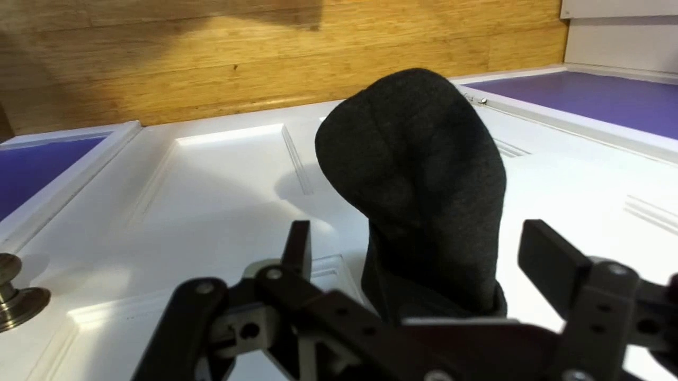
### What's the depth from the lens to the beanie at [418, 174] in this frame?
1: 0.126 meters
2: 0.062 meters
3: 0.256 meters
3

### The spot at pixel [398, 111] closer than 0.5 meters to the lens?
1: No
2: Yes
2

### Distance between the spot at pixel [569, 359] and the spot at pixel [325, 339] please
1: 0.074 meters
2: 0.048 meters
2

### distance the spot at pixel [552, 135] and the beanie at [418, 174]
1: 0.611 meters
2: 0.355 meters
1

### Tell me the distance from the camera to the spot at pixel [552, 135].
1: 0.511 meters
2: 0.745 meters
2

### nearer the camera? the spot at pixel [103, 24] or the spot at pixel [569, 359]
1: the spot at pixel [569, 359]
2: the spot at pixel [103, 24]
1

